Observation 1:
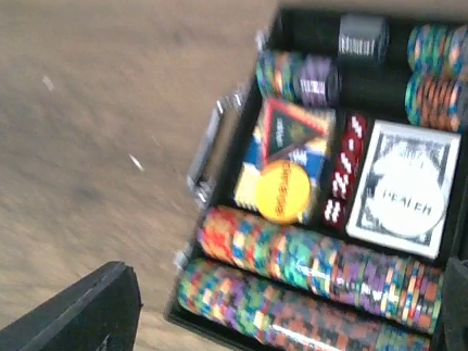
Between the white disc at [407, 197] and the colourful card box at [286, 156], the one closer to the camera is the white disc.
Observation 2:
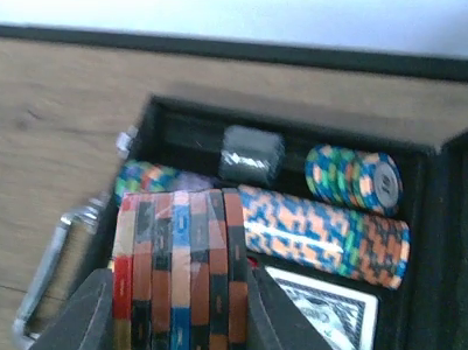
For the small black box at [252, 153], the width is 4.6cm.
